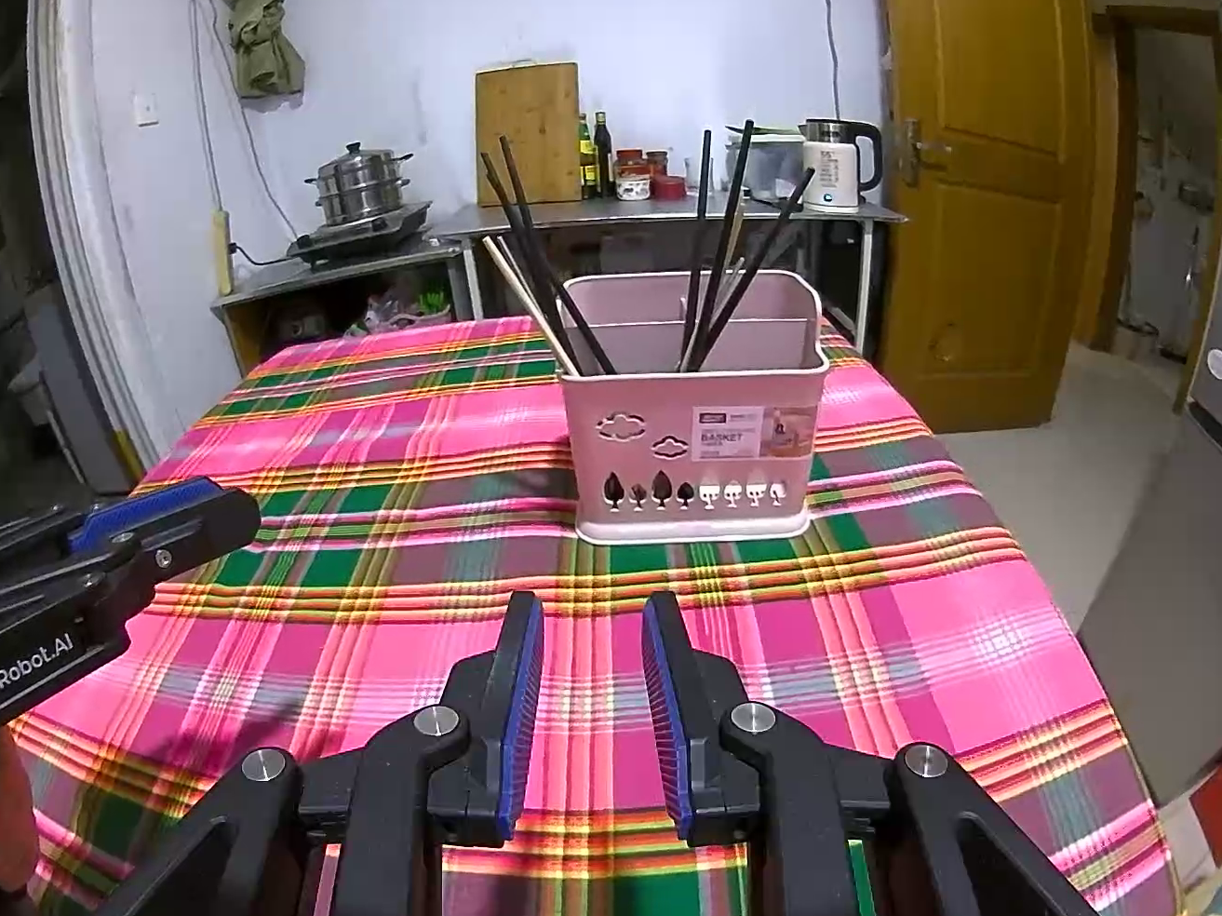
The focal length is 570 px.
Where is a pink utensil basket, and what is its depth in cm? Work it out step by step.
Location: (707, 453)
Edges: (566, 412), (821, 400)
Size in the image = √((821 − 566)² + (412 − 400)²) = 255 px
Actual size ≈ 14.0 cm
Distance from the camera = focal length × actual size ÷ size in the image = 570 × 14.0 ÷ 255 = 31.3 cm
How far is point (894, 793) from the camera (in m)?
0.06
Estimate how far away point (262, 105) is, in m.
1.41
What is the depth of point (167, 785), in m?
0.21
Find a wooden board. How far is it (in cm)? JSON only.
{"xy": [531, 105], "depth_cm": 144.8}
